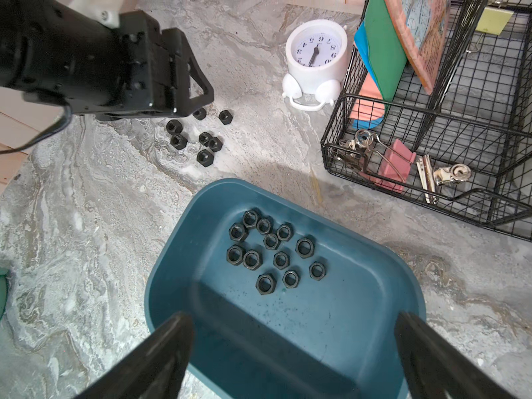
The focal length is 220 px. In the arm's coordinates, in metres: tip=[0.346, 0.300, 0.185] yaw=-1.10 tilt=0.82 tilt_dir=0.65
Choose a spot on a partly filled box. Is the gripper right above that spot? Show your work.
Partly filled box: pixel (318, 328)
Going straight down, the gripper lands at: (325, 299)
Offset right in the picture ≈ -0.009 m
Offset up in the picture ≈ -0.028 m
Picture right, in the arm's axes = (cos(yaw), sin(yaw)) = (cos(-1.10), sin(-1.10)) = (0.454, -0.891)
Picture up, in the arm's axes = (-sin(yaw), cos(yaw)) = (0.891, 0.454)
Move = offset right · picture right + offset up · picture up = -0.009 · (0.454, -0.891) + (-0.028) · (0.891, 0.454) = (-0.029, -0.005) m
Goal = tip + move = (0.346, 0.300) + (-0.029, -0.005) = (0.317, 0.295) m
Length of the move = √((-0.029)² + (-0.005)²) = 0.029 m
Lined up (within 0.02 m)? 0.029 ≥ 0.02, so no
